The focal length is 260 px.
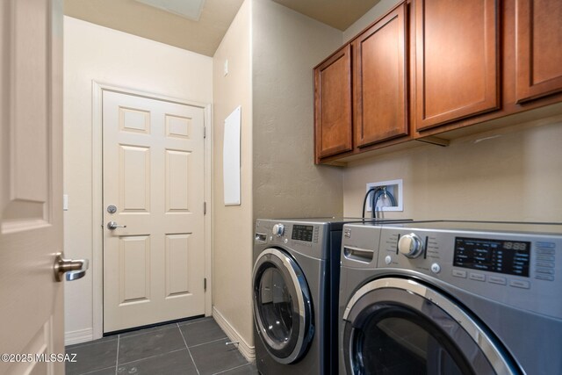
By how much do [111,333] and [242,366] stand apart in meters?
1.20

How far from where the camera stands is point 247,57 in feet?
6.16

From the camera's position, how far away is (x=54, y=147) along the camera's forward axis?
63 cm

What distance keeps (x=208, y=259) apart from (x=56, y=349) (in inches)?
76.0

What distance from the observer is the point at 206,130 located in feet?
8.45

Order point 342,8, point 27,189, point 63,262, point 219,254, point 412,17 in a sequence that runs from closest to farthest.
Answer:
1. point 27,189
2. point 63,262
3. point 412,17
4. point 342,8
5. point 219,254

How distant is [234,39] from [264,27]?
0.34 m

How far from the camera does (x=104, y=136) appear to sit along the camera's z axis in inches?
85.2

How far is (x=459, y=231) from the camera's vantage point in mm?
720

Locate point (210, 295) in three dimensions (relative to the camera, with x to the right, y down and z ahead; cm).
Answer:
(-67, 102, 251)

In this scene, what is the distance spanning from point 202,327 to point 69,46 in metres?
2.51

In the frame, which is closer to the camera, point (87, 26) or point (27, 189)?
point (27, 189)

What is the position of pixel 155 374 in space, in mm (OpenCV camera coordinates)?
(-769, 1149, 1625)

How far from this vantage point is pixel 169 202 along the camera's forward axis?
2.39m

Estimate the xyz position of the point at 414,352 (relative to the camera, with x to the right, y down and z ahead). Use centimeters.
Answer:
(39, 49, 78)

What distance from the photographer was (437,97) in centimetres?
122

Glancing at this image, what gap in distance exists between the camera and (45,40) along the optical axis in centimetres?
57

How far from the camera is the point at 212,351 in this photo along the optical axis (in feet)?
6.14

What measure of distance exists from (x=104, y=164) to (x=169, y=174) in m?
0.49

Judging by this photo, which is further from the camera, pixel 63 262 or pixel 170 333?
pixel 170 333

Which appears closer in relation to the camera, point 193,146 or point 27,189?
point 27,189

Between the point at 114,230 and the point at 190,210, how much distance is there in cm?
61

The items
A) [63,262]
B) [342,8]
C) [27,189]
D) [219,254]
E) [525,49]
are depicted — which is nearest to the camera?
[27,189]
